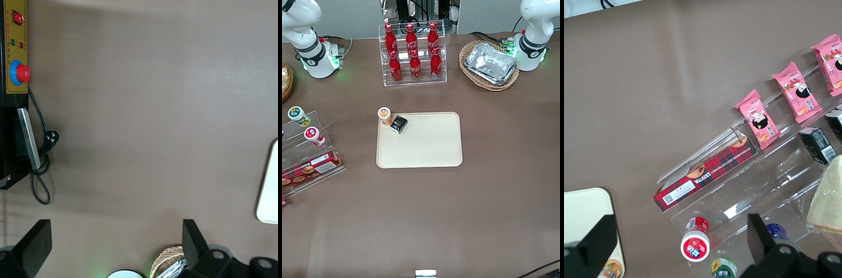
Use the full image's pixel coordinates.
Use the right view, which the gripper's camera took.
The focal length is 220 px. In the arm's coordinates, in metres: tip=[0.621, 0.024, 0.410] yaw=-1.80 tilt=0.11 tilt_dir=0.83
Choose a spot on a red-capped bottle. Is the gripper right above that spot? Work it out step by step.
Red-capped bottle: at (695, 246)
Going straight down, the gripper lands at: (711, 148)
Offset right in the picture ~ -0.023 m
Offset up in the picture ~ -0.165 m
Picture right, in the arm's axes = (cos(yaw), sin(yaw)) = (cos(-1.80), sin(-1.80)) = (-0.227, -0.974)
Picture up, in the arm's axes = (-sin(yaw), cos(yaw)) = (0.974, -0.227)
Move = offset right * picture right + offset up * picture up = -0.023 * (-0.227, -0.974) + (-0.165) * (0.974, -0.227) = (-0.155, 0.060) m
Goal = tip + move = (0.621, 0.024) + (-0.155, 0.060) = (0.466, 0.084) m
Length of the move = sqrt((-0.155)**2 + 0.060**2) = 0.166 m
Lined up (within 0.02 m)? 0.166 >= 0.02, so no
